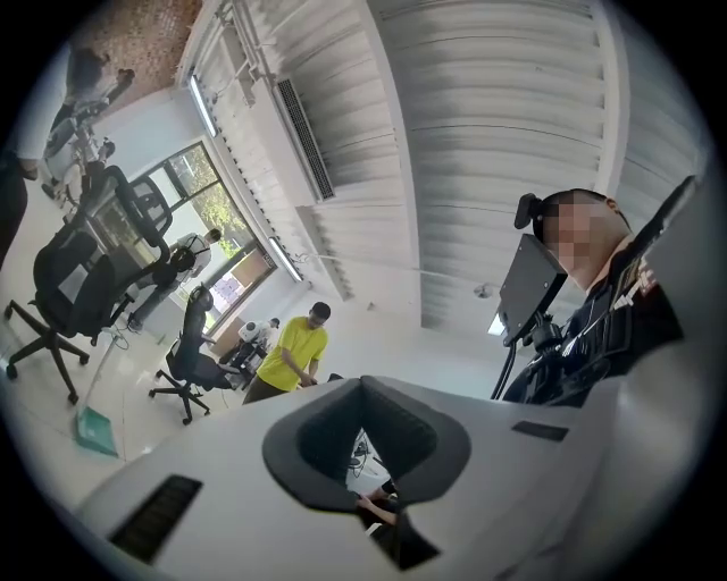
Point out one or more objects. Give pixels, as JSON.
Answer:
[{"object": "dustpan", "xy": [95, 432]}]

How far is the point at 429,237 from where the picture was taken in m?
2.601

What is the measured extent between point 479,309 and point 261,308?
6.340 meters

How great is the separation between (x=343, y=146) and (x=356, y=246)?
1972 millimetres

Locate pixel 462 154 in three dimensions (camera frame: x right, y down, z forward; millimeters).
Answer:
(1120, -1534, 1522)

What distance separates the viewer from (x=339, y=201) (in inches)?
116.01

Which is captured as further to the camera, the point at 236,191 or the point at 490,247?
the point at 236,191

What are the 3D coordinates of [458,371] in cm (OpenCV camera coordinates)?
(210.9, 190.4, 339.8)

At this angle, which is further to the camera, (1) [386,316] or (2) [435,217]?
(1) [386,316]

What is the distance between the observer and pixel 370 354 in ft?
13.720

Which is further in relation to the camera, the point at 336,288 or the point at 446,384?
the point at 336,288

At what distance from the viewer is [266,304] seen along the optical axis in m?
5.535

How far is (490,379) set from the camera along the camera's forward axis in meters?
3.055

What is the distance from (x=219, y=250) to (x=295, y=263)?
254.7cm

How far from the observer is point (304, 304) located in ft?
19.545

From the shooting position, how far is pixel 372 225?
3009 mm

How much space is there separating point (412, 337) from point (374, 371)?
1307 millimetres

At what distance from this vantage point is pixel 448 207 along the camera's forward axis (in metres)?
2.090
